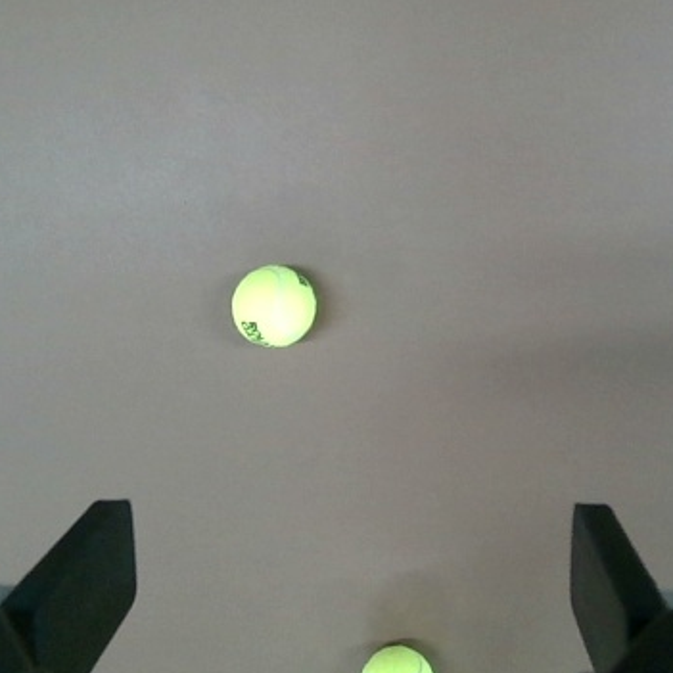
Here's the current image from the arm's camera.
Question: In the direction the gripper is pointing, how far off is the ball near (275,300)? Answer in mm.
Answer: Roughly 433 mm.

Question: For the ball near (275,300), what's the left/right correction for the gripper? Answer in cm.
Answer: Estimate: 9.0 cm to the left.

